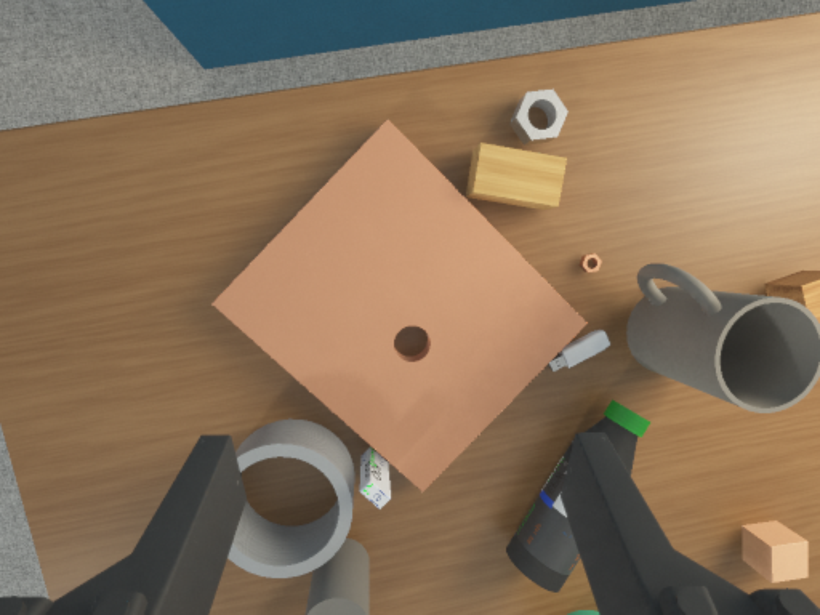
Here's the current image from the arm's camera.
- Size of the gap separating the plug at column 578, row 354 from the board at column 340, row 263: 0.4 cm
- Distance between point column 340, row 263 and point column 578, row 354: 18.9 cm
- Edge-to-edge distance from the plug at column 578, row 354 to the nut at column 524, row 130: 14.6 cm
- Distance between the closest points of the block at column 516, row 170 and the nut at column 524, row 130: 1.0 cm
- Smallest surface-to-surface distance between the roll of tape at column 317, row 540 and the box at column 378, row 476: 0.8 cm
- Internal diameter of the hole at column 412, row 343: 2.6 cm
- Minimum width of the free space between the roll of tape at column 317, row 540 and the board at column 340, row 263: 1.7 cm
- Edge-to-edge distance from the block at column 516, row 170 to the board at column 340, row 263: 0.5 cm
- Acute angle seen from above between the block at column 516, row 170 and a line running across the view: 9 deg
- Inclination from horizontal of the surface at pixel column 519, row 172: 0 deg
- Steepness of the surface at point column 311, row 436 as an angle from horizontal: 90 deg
